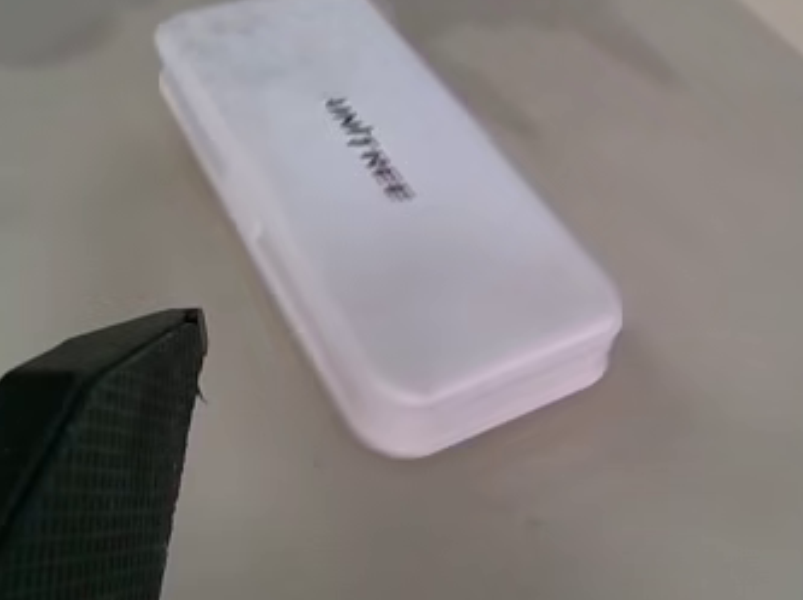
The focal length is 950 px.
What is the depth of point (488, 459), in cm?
26.6
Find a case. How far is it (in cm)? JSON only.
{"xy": [449, 309], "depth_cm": 26.5}
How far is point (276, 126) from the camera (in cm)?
31.1
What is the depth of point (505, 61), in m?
0.40
